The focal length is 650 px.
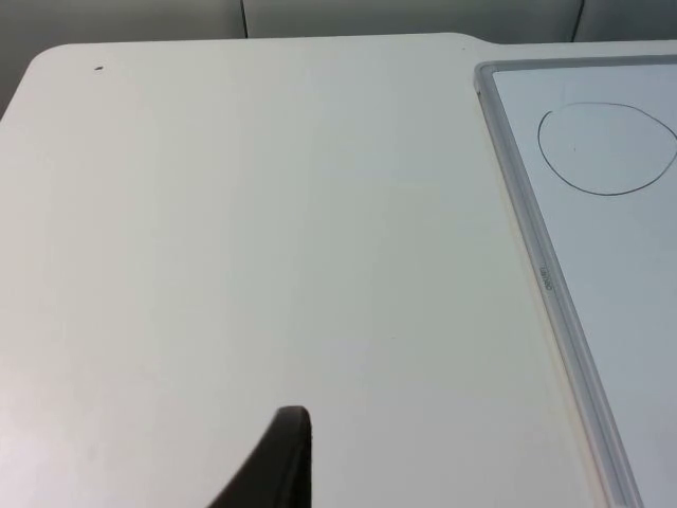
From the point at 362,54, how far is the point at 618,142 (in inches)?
11.31

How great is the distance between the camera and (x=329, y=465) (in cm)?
40.5

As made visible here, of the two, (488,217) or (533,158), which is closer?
(488,217)

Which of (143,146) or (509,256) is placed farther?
(143,146)

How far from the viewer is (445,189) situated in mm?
571

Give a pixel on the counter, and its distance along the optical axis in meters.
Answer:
(264, 234), 0.539 meters

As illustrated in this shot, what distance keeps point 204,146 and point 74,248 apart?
15.8 centimetres

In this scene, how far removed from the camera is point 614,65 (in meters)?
0.69

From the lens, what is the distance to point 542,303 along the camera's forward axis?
0.48m

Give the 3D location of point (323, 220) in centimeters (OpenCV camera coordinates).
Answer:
(-1.6, -3.8, 54.9)

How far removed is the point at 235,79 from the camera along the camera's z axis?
692 millimetres

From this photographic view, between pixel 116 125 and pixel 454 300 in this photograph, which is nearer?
pixel 454 300

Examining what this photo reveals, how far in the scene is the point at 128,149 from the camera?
2.023 feet

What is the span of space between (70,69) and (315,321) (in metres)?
0.44

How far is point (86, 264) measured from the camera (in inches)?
20.48

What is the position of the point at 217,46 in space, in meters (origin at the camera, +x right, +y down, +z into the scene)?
(-0.141, -0.249, 0.740)

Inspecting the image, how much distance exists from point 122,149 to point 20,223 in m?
0.12

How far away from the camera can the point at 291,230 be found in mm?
542
